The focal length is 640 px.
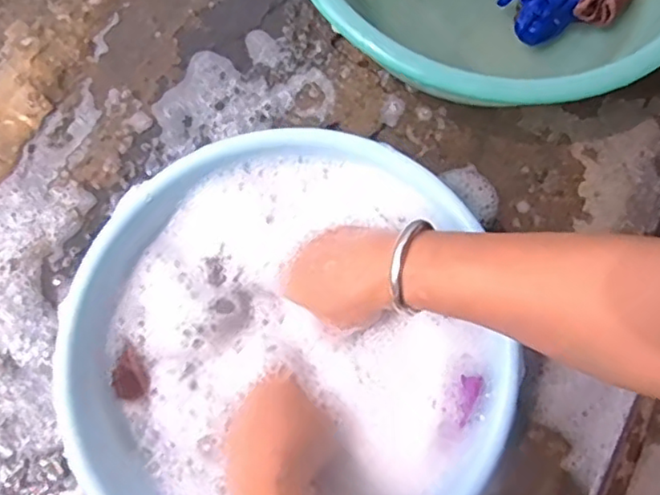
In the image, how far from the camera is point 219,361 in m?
0.454

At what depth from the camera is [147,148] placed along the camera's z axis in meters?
0.554

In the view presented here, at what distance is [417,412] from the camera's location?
0.435 m

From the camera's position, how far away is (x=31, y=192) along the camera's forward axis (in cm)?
54.2

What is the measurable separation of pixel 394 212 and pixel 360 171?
0.039 meters

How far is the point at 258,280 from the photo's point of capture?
0.457 metres

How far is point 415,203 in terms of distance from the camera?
44.7cm

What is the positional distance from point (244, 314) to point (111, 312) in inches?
3.41

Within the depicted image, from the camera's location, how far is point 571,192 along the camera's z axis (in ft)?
1.763

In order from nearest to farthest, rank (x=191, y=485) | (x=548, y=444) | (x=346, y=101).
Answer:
(x=191, y=485)
(x=548, y=444)
(x=346, y=101)

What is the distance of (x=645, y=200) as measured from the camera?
1.781ft

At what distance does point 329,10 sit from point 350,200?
138 mm

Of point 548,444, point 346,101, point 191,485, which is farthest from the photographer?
point 346,101

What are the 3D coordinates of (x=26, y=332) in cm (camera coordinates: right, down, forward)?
(-22.8, 6.2, 52.1)

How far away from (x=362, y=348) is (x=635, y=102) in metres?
0.345

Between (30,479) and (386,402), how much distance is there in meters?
0.266

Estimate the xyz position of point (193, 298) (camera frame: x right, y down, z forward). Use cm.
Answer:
(-9.0, 3.2, 44.6)

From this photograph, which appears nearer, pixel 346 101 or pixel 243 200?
pixel 243 200

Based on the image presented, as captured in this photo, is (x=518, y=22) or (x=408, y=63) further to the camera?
(x=518, y=22)

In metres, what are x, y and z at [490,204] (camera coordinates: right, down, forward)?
(0.138, -0.037, 0.535)

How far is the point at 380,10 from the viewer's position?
0.543 m

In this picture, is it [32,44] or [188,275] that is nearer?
[188,275]

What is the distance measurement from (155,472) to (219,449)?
0.040 meters
